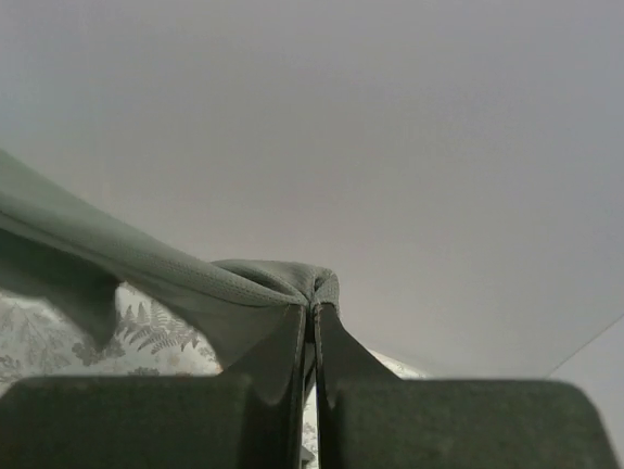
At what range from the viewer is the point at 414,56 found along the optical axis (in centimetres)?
45.5

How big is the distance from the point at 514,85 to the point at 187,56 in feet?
1.263

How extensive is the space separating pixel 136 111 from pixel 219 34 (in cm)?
19.1

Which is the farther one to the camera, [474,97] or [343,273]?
[343,273]

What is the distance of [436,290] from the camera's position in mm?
643

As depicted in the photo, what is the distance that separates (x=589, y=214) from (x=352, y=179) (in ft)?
0.945

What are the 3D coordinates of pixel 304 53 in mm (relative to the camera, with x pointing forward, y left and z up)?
(490, 9, 205)

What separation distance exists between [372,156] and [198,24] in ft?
0.858

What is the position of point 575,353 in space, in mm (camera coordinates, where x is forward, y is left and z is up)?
(633, -401, -181)

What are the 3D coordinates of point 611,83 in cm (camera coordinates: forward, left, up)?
(41.0, -29.0, 14.6)

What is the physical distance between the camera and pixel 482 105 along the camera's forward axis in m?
0.462

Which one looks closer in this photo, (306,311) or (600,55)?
(306,311)

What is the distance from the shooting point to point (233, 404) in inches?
1.34

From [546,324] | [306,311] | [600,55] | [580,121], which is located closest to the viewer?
[306,311]

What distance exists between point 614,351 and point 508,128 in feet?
1.126

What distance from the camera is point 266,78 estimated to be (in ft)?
1.716

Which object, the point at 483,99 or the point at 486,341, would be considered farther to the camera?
the point at 486,341

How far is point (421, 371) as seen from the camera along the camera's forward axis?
0.758 metres

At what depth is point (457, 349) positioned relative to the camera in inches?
27.91

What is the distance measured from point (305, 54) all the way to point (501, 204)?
29.6 centimetres

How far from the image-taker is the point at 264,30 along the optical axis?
489 mm

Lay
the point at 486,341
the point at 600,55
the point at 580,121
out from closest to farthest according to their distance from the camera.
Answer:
1. the point at 600,55
2. the point at 580,121
3. the point at 486,341

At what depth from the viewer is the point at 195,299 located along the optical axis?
17.0 centimetres
